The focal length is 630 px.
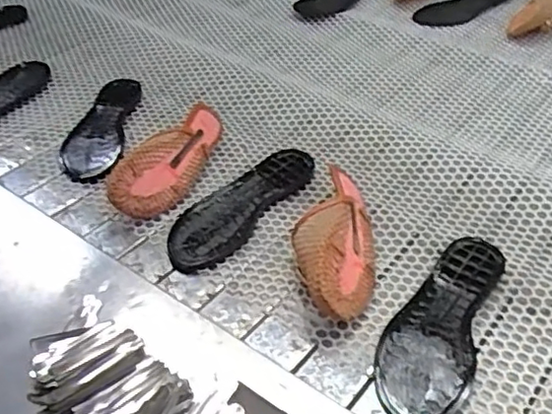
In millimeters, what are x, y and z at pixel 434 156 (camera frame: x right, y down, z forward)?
(228, -73, 924)

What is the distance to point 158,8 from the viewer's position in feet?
4.395

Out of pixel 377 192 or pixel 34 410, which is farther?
pixel 377 192

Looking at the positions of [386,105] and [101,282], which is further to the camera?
[386,105]

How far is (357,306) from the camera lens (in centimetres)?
67.8

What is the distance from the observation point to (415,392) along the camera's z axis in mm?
617

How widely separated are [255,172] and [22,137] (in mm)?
360

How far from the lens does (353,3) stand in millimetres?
1336

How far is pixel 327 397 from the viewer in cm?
60.9

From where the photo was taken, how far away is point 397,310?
699mm

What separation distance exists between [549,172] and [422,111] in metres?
0.225

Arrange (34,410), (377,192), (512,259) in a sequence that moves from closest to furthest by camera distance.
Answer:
(34,410), (512,259), (377,192)

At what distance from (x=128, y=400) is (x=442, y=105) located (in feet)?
2.324

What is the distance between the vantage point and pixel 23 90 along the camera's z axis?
1005mm

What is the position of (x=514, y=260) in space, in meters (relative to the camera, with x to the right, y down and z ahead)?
(0.282, 0.064, 0.764)

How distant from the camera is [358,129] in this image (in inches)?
38.98

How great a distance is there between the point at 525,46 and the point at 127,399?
96.5 cm

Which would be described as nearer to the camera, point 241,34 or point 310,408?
point 310,408

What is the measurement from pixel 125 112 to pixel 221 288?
383 mm

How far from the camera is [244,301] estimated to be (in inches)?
27.78

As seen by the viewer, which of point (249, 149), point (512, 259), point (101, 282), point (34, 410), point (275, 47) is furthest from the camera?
point (275, 47)

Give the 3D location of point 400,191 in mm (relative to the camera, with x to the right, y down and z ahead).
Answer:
(169, -21, 868)

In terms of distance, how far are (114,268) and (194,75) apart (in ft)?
1.598
